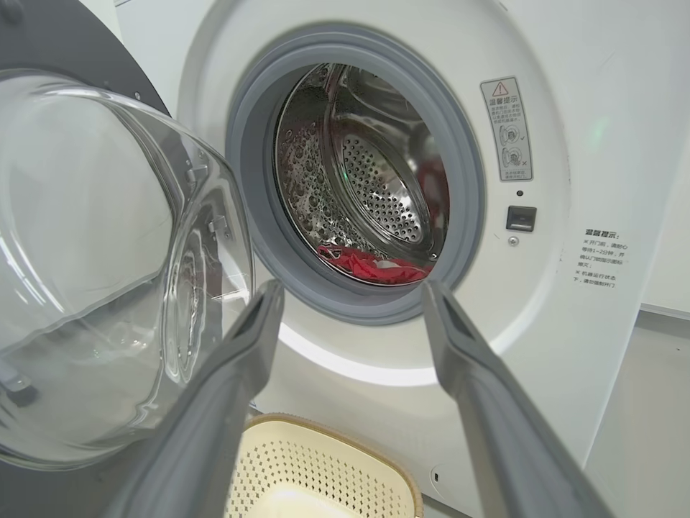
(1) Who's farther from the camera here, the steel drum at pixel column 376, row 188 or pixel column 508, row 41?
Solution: the steel drum at pixel column 376, row 188
